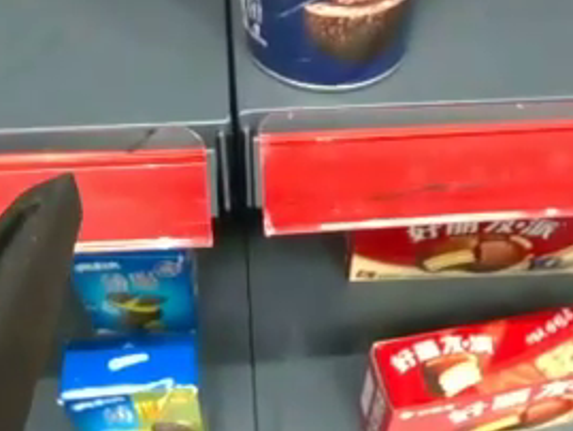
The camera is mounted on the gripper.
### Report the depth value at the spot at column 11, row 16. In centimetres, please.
~28.8cm

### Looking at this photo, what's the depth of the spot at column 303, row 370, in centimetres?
~59.3cm

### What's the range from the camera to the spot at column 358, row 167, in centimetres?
~26.5cm

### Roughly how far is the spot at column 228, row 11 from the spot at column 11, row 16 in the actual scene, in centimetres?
~8.9cm

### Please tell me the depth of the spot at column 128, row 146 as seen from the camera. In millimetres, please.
~261mm

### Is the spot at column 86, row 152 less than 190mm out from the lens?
no

